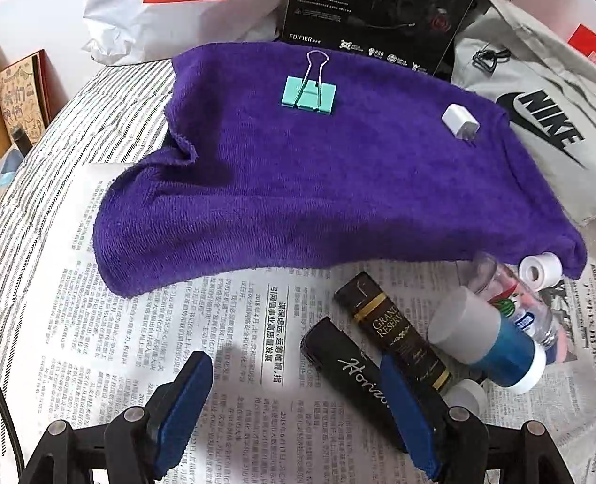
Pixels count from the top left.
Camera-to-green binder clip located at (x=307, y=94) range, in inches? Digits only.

8.5

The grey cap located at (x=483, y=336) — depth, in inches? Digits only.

4.5

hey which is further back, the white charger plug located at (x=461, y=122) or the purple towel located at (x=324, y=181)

white charger plug

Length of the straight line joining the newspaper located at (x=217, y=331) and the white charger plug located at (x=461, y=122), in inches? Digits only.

11.2

